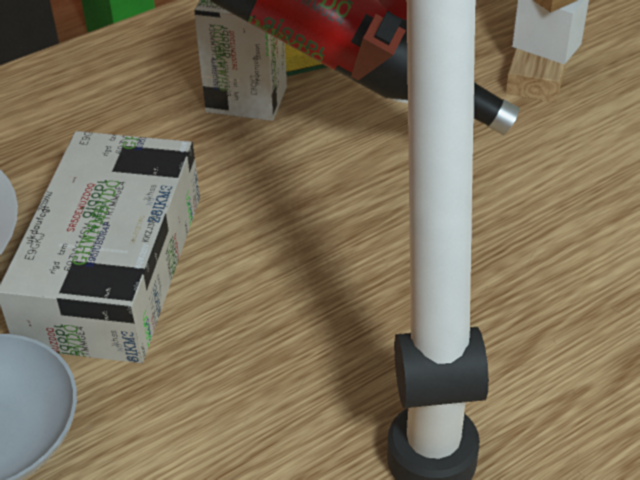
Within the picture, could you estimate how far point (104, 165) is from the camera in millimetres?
1075

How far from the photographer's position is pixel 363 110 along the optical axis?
1248 millimetres

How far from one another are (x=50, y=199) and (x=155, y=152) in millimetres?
111

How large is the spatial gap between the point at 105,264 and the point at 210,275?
0.124 m

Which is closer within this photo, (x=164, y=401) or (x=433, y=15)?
(x=433, y=15)

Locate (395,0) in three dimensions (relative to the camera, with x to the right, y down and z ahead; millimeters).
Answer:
(61, -193, 914)

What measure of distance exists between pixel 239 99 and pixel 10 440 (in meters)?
0.459

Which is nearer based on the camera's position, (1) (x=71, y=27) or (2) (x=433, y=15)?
(2) (x=433, y=15)

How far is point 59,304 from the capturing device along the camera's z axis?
961 millimetres

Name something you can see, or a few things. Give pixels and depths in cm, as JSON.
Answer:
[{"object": "box", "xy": [103, 246], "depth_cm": 99.9}]

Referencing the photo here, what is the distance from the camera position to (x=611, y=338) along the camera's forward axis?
1.013 m

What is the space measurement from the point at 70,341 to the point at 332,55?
34.7 centimetres

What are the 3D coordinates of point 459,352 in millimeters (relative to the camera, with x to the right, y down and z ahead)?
(100, 80, 812)

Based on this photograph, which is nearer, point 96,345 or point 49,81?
point 96,345

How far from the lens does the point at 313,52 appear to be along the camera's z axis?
3.425 feet

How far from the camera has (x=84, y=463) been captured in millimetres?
929

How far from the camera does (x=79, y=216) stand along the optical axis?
3.367 ft

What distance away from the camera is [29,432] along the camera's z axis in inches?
37.27
